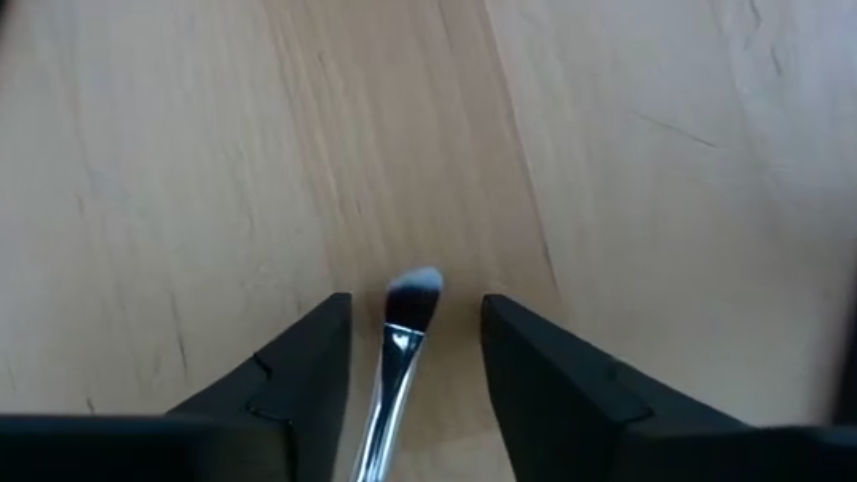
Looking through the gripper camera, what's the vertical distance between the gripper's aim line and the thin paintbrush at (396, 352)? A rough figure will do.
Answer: 7 mm down
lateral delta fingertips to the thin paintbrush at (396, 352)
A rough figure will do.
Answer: 4 mm to the left
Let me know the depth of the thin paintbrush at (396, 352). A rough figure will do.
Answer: 109 mm
